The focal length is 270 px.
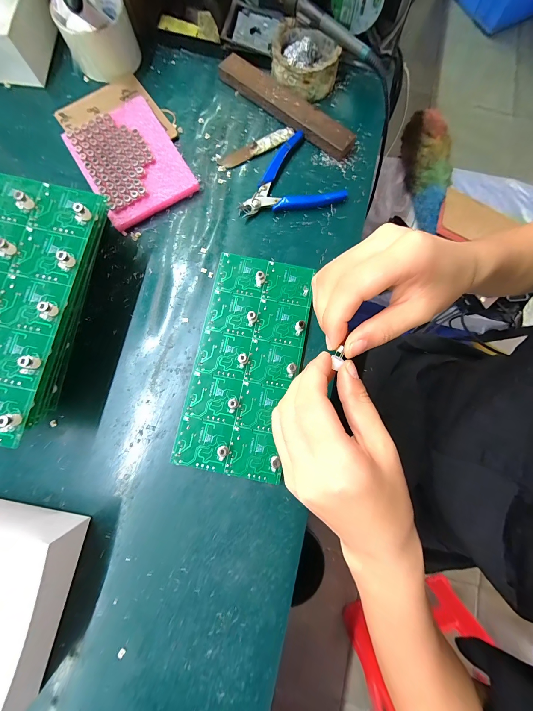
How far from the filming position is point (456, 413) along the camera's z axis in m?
0.305

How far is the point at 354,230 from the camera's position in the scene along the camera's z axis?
309mm

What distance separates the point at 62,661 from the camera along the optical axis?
0.776 feet

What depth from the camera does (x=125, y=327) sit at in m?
0.289

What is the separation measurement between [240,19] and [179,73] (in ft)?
0.353

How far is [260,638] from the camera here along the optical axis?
23.9 cm

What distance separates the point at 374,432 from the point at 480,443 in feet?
0.609

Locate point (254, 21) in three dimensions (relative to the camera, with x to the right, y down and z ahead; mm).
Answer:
(-16, -452, 357)

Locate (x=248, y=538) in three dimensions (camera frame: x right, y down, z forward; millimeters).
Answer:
(-17, 172, 251)

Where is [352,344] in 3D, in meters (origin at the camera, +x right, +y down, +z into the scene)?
(0.055, -0.007, 0.168)

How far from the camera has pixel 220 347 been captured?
0.276 metres

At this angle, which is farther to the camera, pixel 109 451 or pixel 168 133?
pixel 168 133

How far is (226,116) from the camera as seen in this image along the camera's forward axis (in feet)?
1.127

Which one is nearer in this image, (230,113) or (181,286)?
(181,286)

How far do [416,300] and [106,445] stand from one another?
303 millimetres

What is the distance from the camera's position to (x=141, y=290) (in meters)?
0.296

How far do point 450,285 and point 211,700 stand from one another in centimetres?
38.4

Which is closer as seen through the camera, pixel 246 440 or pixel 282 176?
pixel 246 440

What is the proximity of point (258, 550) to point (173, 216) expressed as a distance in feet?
1.204

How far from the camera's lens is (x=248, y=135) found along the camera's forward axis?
33.9cm

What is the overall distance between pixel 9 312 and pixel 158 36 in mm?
426
